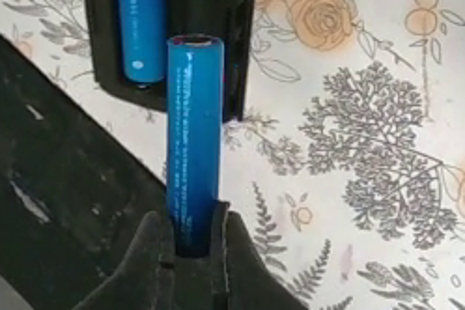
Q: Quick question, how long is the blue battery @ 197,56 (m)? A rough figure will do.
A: 0.04 m
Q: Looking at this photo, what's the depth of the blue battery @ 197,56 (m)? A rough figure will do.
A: 0.13 m
